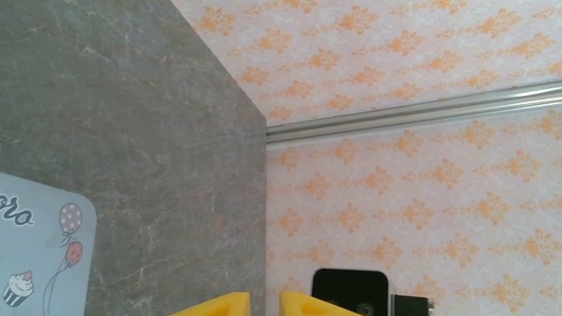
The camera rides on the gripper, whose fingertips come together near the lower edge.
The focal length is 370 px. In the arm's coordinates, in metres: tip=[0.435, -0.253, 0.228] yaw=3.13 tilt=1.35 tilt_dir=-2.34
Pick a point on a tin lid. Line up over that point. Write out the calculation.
Tin lid: at (14, 304)
Where the gripper would land: left of the image
Error right in the image: about 0.037 m
Error up in the image: about 0.001 m
Image right, in the arm's axes = (cos(yaw), sin(yaw)) = (cos(3.13), sin(3.13)) = (-1.000, 0.012)
Image up, in the arm's axes = (-sin(yaw), cos(yaw)) = (-0.012, -1.000)
Move = error right * image right + error up * image up = 0.037 * (-1.000, 0.012) + 0.001 * (-0.012, -1.000) = (-0.037, -0.001) m
Goal = tip + move = (0.435, -0.253) + (-0.037, -0.001) = (0.398, -0.254) m
Distance to move = sqrt((-0.037)^2 + (-0.001)^2) = 0.037 m
Lined up before the move (within 0.02 m)? 0.037 >= 0.02, so no
